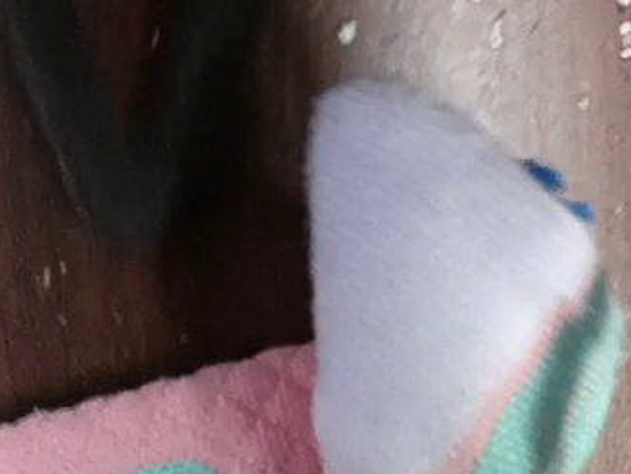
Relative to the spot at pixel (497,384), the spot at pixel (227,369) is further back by 3.9 cm.
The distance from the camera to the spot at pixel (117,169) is 8.2 cm.
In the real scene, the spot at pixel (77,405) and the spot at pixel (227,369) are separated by 2.9 cm, point to point.
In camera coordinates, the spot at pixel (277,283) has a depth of 11.3 cm.
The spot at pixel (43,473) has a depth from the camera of 9.1 cm.
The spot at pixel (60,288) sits 10.6 cm from the camera.
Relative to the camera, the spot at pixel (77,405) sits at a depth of 10.6 cm.
